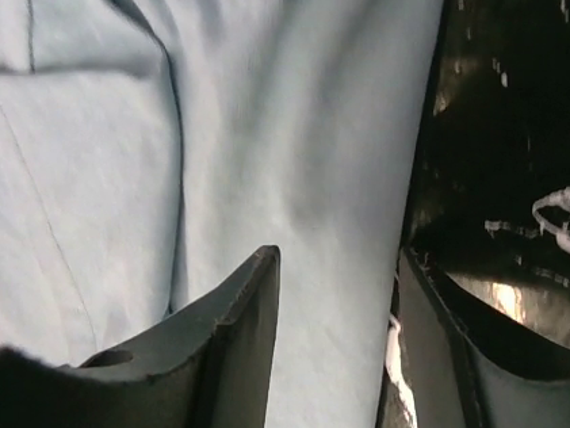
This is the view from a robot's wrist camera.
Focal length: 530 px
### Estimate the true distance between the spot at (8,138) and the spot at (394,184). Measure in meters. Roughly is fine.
0.18 meters

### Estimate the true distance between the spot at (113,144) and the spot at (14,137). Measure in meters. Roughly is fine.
0.07 meters

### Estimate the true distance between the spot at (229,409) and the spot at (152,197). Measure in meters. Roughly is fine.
0.12 meters

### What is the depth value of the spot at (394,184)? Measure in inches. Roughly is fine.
6 inches

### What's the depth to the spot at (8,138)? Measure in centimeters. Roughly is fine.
24 centimeters

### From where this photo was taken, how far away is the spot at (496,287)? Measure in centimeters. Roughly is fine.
14 centimeters

